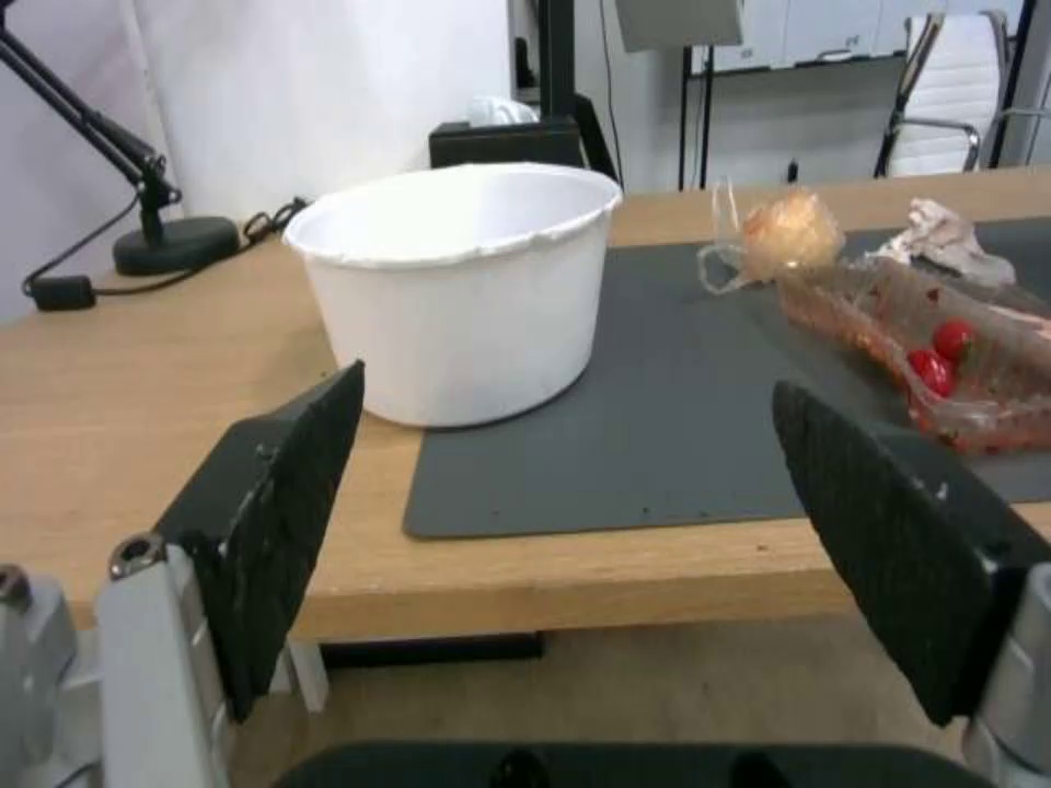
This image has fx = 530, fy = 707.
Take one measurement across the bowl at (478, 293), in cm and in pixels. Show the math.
True size ≈ 17.7 cm
Opposite edges: (322, 317), (602, 274)
Apparent size = √((602 − 322)² + (317 − 274)²) = 283 px
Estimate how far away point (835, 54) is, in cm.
266.4
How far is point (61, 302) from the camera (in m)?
0.558
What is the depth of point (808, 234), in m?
0.477
